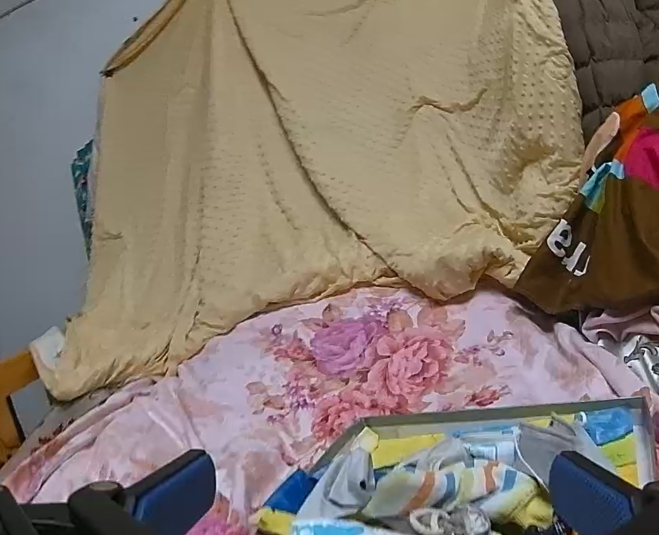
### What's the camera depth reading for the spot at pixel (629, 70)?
about 79.6 centimeters

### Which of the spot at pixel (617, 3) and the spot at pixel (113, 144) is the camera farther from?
the spot at pixel (113, 144)

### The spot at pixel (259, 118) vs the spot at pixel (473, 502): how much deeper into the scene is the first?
about 84.0 centimeters

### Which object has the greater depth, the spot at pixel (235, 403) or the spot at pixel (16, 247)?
the spot at pixel (16, 247)

